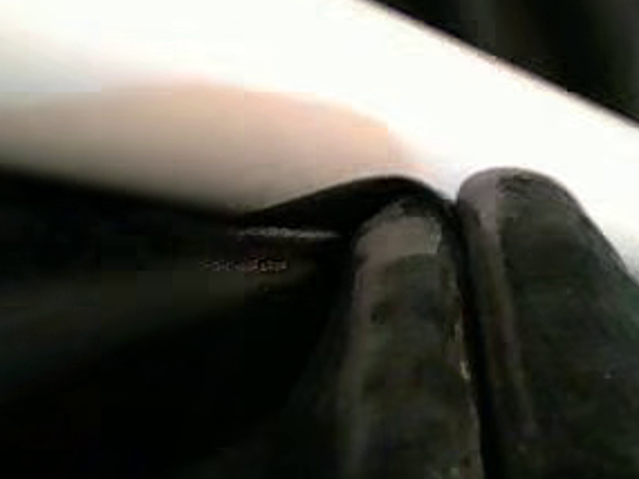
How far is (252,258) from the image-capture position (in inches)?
3.84

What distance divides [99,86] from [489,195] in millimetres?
37

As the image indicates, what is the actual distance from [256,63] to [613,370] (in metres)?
0.046

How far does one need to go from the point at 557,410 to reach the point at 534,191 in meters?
0.029

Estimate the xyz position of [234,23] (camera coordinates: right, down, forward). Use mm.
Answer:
(-8, -21, 89)

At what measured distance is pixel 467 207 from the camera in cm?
8.7

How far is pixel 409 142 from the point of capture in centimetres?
9.9

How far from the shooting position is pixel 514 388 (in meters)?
0.063

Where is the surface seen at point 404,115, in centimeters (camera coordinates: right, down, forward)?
(0.9, -1.4, 9.8)

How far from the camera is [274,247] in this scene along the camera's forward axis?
3.88 inches

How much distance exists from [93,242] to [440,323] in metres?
0.042

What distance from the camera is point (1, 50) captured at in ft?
0.264

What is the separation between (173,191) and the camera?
9.4cm

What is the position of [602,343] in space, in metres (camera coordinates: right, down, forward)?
(0.019, 0.007, 0.062)

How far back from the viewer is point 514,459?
61 mm

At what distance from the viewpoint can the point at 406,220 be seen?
3.50 inches

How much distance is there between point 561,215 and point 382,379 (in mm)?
25
